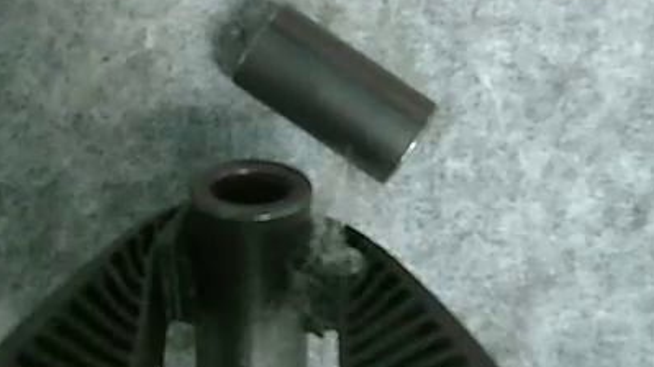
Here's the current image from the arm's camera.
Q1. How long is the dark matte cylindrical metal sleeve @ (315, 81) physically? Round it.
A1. ~3 cm

